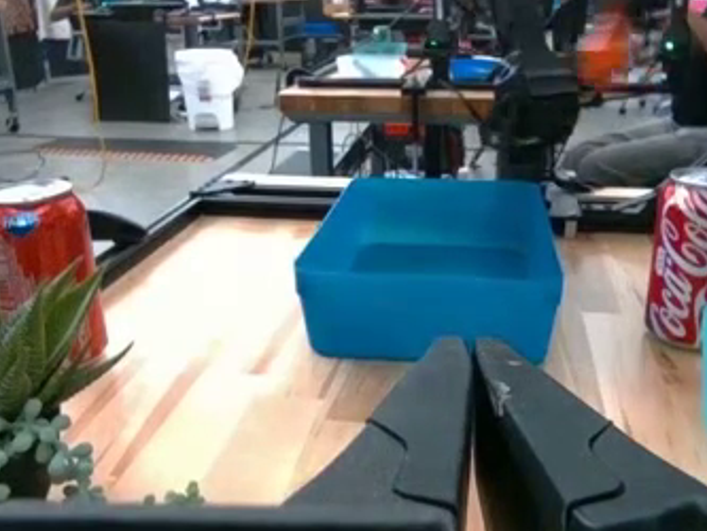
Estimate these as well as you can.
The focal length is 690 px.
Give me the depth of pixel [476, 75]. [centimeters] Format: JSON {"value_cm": 186}
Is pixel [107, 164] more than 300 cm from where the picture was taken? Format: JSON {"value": true}
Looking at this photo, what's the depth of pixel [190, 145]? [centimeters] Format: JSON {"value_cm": 507}
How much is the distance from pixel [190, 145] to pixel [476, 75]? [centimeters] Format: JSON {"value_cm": 356}
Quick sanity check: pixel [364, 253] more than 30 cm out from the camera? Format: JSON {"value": true}
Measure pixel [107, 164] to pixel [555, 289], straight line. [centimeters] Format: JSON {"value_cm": 451}
